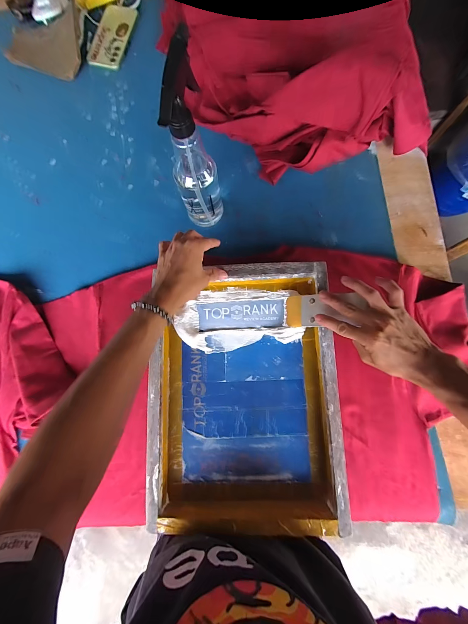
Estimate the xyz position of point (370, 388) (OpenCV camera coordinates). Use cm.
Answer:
(22.4, 12.6, 40.9)

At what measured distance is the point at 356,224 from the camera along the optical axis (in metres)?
0.462

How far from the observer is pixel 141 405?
428 millimetres

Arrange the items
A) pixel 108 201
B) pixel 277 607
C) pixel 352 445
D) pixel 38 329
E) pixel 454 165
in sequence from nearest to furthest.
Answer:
pixel 277 607, pixel 352 445, pixel 38 329, pixel 108 201, pixel 454 165

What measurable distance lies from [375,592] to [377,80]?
1757mm

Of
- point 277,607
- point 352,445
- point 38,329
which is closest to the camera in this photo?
point 277,607

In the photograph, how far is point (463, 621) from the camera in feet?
2.445

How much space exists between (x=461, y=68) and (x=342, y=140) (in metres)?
1.323

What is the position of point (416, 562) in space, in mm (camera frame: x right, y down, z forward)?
(797, 1092, 1084)

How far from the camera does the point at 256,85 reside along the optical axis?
0.467m

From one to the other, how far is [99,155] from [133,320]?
42.6cm

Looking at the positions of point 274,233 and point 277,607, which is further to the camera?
point 274,233

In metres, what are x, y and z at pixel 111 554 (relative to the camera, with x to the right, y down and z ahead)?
(-0.577, 1.138, 1.166)

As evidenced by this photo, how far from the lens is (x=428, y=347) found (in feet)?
1.049

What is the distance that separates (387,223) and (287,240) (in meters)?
0.186

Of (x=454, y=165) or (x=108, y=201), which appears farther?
(x=454, y=165)

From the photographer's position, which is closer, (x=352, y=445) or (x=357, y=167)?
(x=352, y=445)

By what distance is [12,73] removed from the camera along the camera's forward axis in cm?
54.9

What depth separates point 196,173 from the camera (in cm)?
37.7

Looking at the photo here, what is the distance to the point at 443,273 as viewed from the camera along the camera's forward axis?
1.460ft

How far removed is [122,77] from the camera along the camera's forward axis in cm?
54.6

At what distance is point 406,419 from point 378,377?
0.073 metres

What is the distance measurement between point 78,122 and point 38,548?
706 millimetres
